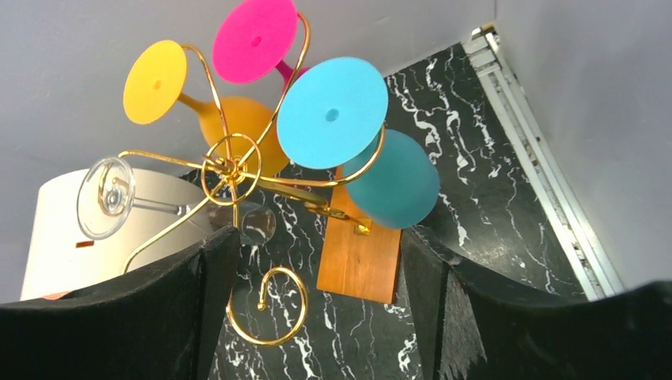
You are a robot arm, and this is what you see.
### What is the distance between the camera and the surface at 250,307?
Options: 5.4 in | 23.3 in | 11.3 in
23.3 in

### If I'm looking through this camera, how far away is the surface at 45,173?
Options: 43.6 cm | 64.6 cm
64.6 cm

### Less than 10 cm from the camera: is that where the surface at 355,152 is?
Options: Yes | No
No

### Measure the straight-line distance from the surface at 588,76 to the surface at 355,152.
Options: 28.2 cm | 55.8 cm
28.2 cm

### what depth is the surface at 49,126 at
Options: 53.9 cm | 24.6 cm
53.9 cm

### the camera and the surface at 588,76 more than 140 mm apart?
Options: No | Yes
Yes

